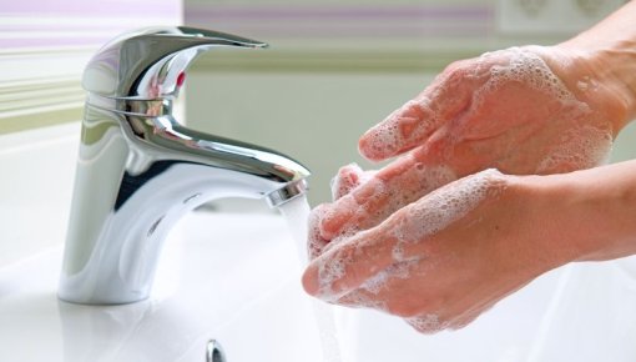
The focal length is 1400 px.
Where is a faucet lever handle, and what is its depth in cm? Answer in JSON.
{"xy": [152, 61], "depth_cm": 74.9}
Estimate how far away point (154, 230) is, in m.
0.802
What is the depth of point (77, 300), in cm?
81.0
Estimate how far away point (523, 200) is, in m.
0.705
